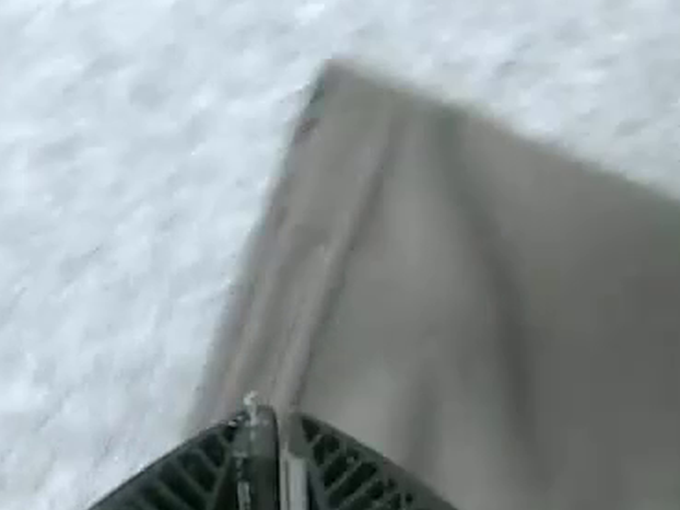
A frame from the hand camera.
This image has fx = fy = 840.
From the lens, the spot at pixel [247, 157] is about 21.1 cm away.
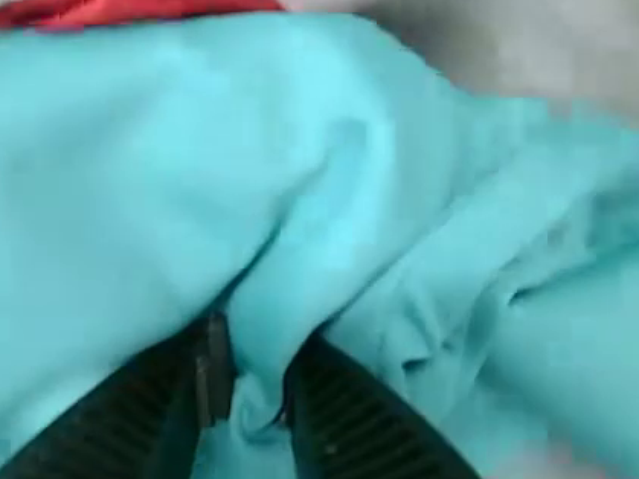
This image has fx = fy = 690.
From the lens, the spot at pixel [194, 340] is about 12.1 cm away.
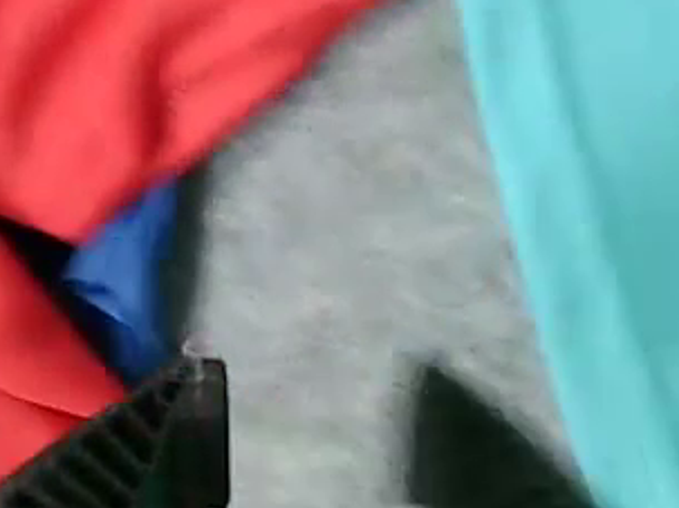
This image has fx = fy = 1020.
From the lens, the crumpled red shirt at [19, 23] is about 21.4 cm away.
